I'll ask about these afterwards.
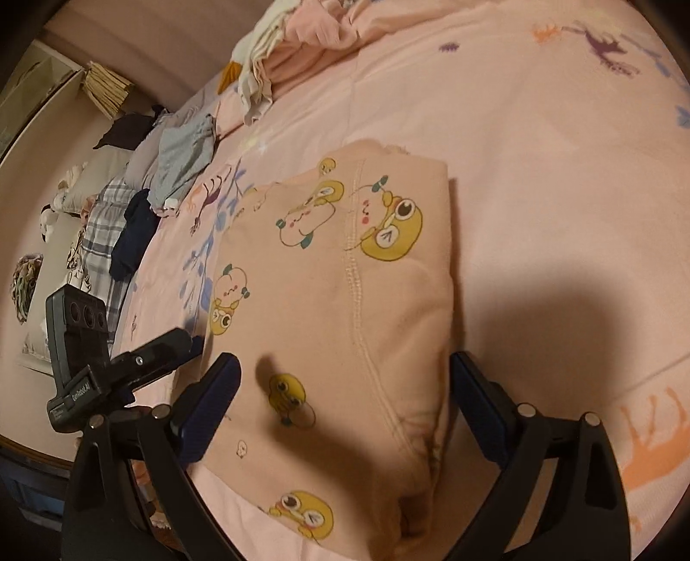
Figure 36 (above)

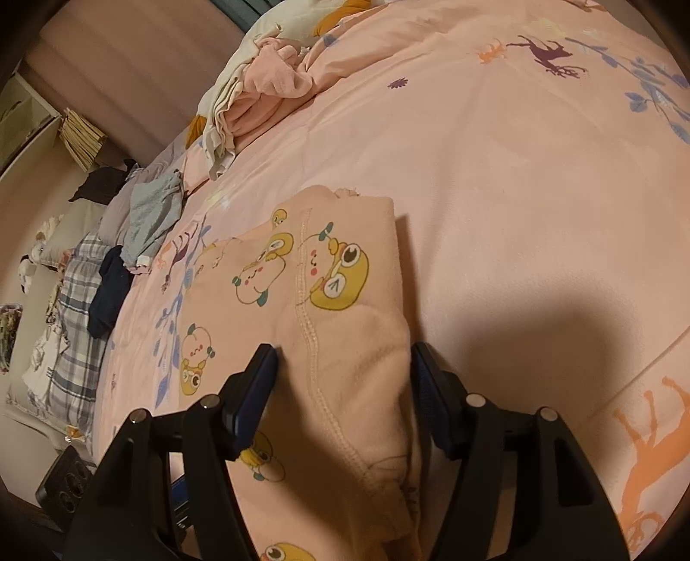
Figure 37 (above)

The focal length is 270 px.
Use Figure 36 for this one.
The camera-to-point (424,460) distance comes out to 3.2in.
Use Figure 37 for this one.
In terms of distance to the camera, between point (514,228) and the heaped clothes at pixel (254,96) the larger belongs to the heaped clothes at pixel (254,96).
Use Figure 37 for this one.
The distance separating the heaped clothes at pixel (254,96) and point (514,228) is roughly 17.2in.
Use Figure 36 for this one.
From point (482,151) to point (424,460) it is 6.4in.
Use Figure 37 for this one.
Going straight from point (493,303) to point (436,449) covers 2.5in.
